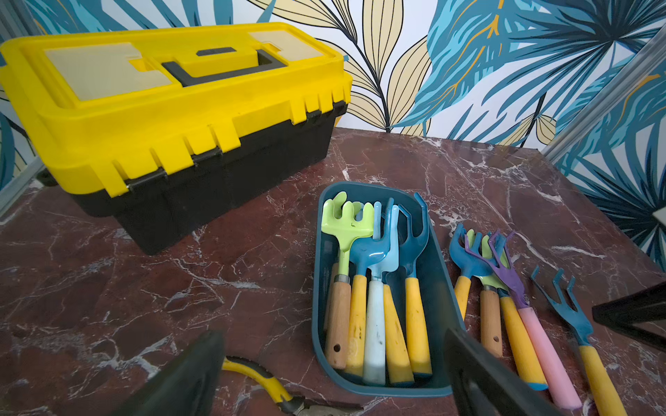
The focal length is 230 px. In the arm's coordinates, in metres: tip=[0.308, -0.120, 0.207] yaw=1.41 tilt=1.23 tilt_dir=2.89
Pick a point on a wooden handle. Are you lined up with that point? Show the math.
Wooden handle: pixel (338, 325)
Spot straight below the gripper: (288, 396)
Gap right in the image ≈ 0.042 m
Gap up in the image ≈ 0.053 m
Image right, in the arm's axes = (cos(yaw), sin(yaw)) = (cos(1.41), sin(1.41)) = (0.160, 0.987)
Image up, in the arm's axes = (-sin(yaw), cos(yaw)) = (-0.987, 0.160)
Move = gap right × image right + gap up × image up = 0.042 × (0.160, 0.987) + 0.053 × (-0.987, 0.160) = (-0.046, 0.050) m
New position = tip + move = (0.308, -0.120) + (-0.046, 0.050) = (0.262, -0.070) m
Distance to move = √((-0.046)² + 0.050²) = 0.068 m
Lined up (within 0.02 m)? 0.068 ≥ 0.02, so no
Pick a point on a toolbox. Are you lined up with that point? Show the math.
Toolbox: pixel (169, 122)
Spot straight below the gripper: (288, 396)
Gap right in the image ≈ -0.143 m
Gap up in the image ≈ 0.167 m
Image right, in the arm's axes = (cos(yaw), sin(yaw)) = (cos(1.41), sin(1.41)) = (0.160, 0.987)
Image up, in the arm's axes = (-sin(yaw), cos(yaw)) = (-0.987, 0.160)
Move = gap right × image right + gap up × image up = -0.143 × (0.160, 0.987) + 0.167 × (-0.987, 0.160) = (-0.188, -0.114) m
New position = tip + move = (0.308, -0.120) + (-0.188, -0.114) = (0.120, -0.234) m
Distance to move = √((-0.188)² + (-0.114)²) = 0.220 m
Lined up (within 0.02 m)? 0.220 ≥ 0.02, so no
